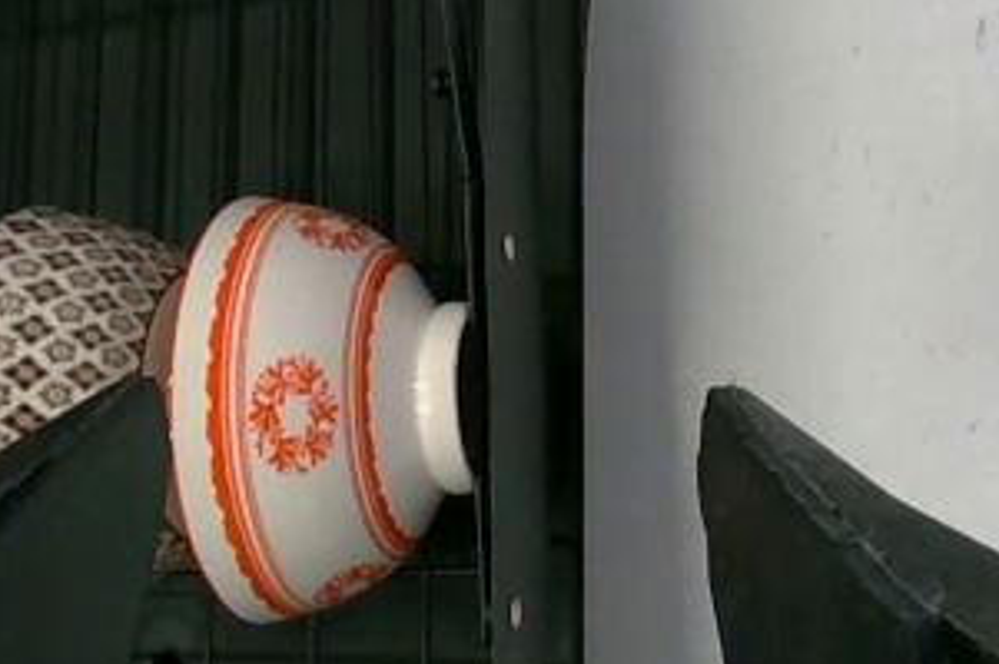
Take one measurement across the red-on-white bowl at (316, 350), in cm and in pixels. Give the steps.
Actual span ≈ 10.1 cm
Opposite edges: (306, 207), (329, 604)
Span in the image = √((329 - 306)² + (604 - 207)²) = 398 px
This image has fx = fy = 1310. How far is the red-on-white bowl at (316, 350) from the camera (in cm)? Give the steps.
Distance from the camera = focal length × actual span / span in the image = 1310 × 10.1 / 398 = 33.2 cm
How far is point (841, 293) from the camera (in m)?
0.40
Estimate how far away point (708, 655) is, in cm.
39.6
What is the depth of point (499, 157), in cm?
35.2
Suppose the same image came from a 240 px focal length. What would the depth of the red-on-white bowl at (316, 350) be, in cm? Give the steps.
Distance from the camera = focal length × actual span / span in the image = 240 × 10.1 / 398 = 6.1 cm
